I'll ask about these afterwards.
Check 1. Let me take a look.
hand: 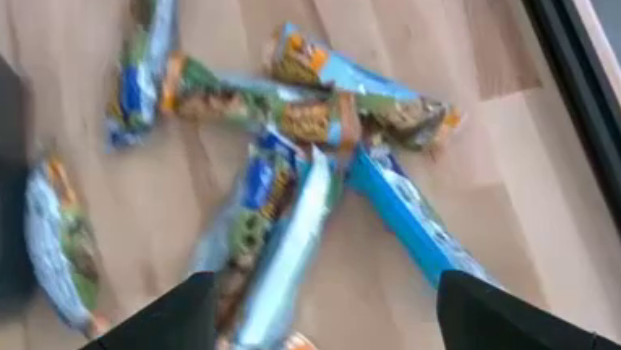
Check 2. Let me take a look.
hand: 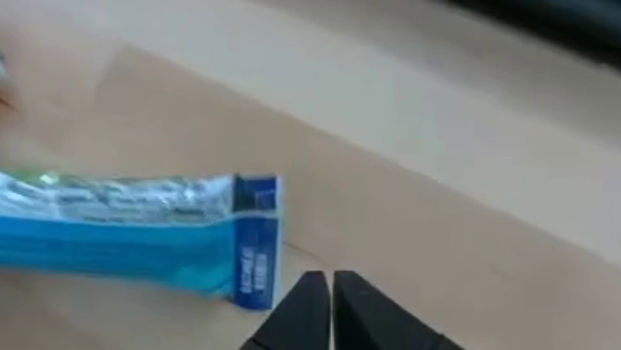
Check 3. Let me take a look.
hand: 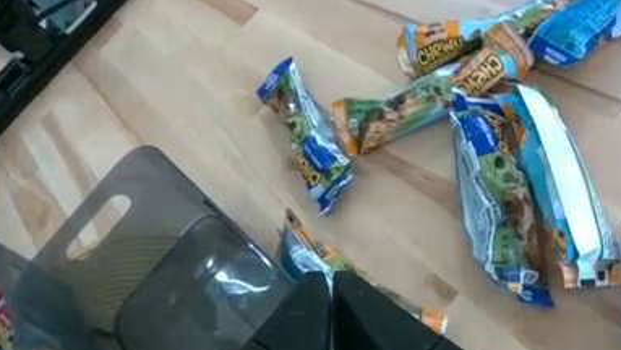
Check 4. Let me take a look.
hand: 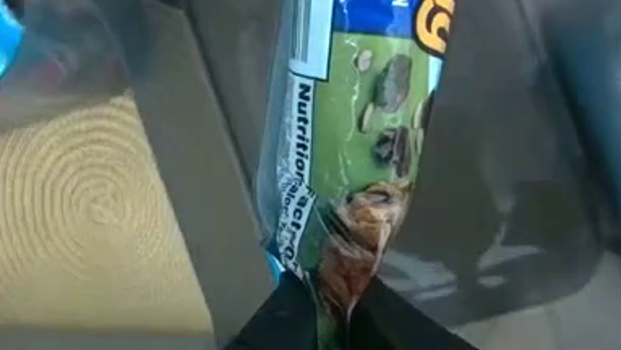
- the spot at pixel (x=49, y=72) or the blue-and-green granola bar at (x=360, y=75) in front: the blue-and-green granola bar at (x=360, y=75)
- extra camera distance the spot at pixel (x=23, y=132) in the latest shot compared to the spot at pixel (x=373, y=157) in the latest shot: 6 inches
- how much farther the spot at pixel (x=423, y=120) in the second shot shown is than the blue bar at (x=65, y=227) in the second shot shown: 1 inch
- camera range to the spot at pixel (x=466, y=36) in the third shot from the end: 7 inches
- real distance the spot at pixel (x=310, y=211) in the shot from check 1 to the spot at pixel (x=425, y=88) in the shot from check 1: 5 inches
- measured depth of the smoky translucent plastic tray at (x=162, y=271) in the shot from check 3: 15 inches
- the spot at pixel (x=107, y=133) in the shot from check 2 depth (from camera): 7 inches
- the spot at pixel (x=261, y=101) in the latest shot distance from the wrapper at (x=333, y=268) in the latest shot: 5 inches
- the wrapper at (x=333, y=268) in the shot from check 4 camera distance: 4 inches
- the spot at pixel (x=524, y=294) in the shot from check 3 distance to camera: 10 inches
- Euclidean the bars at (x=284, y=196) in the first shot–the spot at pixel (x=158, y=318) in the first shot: 9 inches
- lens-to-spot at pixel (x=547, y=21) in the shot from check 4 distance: 8 inches
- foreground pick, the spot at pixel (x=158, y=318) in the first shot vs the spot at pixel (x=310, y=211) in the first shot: the spot at pixel (x=158, y=318) in the first shot
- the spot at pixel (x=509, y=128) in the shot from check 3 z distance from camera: 12 inches
